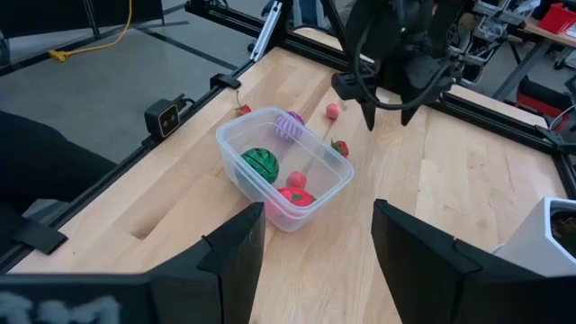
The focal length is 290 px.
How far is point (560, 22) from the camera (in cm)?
169.9
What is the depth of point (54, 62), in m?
1.789
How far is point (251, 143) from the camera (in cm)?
45.0
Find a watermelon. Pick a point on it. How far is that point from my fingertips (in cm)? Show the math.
Where the fingertips would meet: at (317, 213), depth ≈ 10.9 cm
Watermelon: at (258, 157), depth ≈ 39.3 cm
Ahead = object depth - fingertip depth = 39.3 - 10.9 = 28.4 cm
Right of the fingertips ≈ -5.1 cm
Down from the fingertips ≈ -2.6 cm
Distance = sqrt(ahead^2 + right^2 + down^2) = sqrt(28.4^2 + (-5.1)^2 + (-2.6)^2) = 29.0 cm
